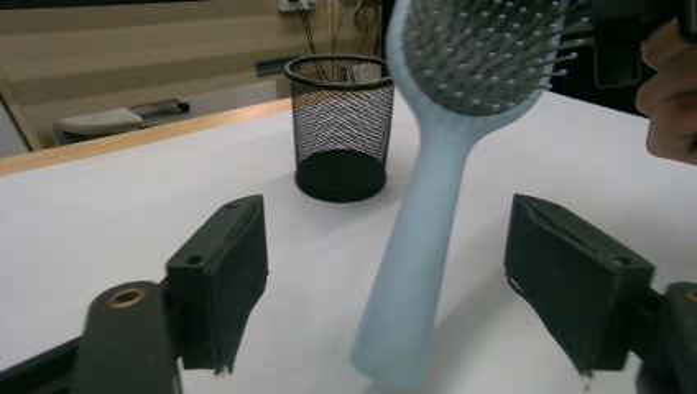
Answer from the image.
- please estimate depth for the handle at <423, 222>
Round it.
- Looks like 14 cm.
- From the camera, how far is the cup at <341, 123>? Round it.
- Depth: 26 cm.
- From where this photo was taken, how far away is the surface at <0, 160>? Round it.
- 38 cm, roughly.
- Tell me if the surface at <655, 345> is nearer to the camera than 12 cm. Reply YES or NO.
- YES
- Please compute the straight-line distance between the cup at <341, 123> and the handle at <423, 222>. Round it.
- Just about 14 cm.
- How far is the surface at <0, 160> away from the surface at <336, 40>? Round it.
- Close to 140 cm.
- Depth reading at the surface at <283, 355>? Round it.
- 18 cm from the camera.
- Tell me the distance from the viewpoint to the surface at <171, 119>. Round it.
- 186 cm or so.
